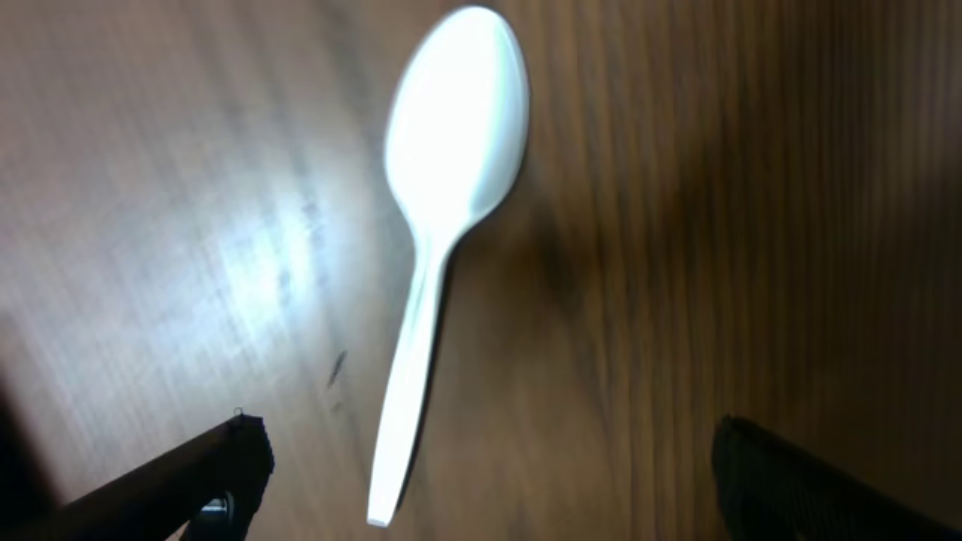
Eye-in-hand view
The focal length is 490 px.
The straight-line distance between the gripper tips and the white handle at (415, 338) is 6 centimeters.
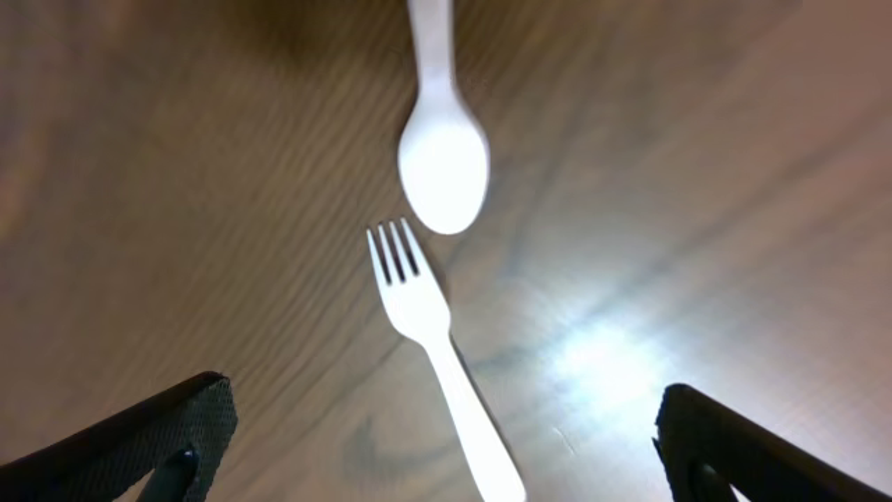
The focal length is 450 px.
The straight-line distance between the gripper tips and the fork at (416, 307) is 10 centimeters.
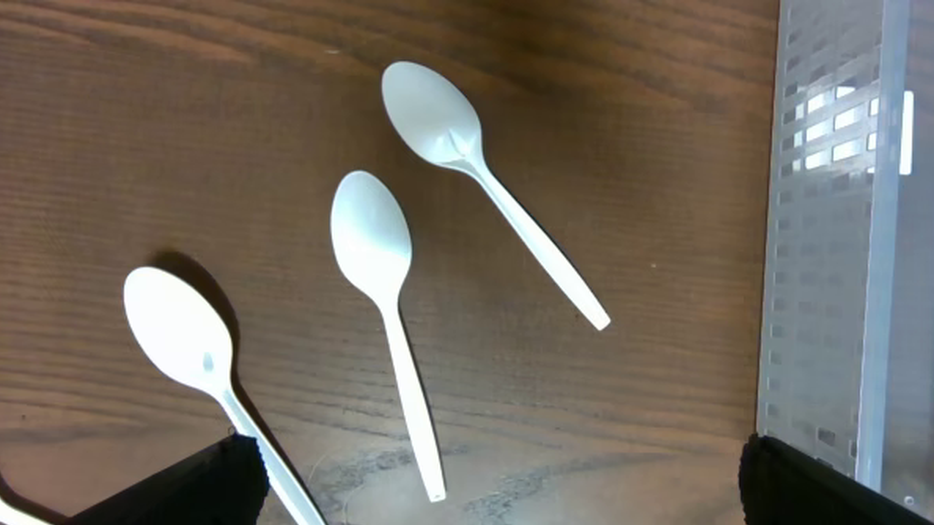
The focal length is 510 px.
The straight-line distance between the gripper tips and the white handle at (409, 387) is 17 centimeters.
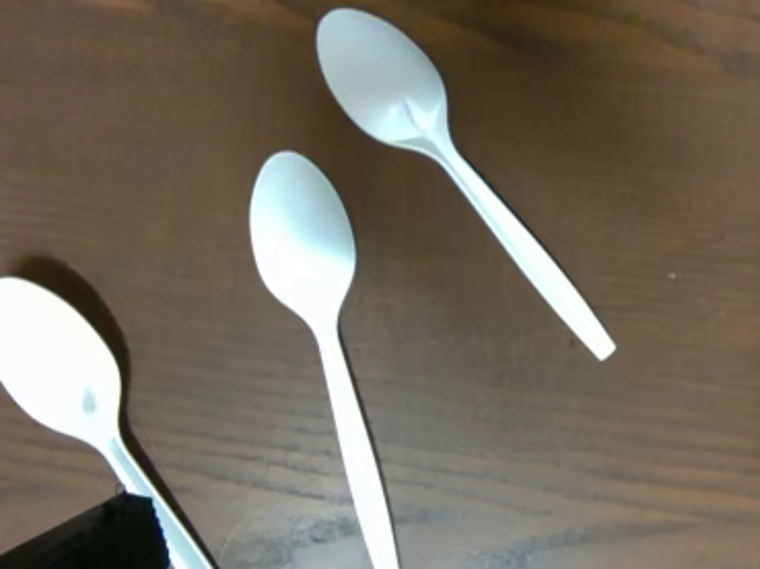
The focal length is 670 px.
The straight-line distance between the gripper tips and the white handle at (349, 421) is 17 centimeters.
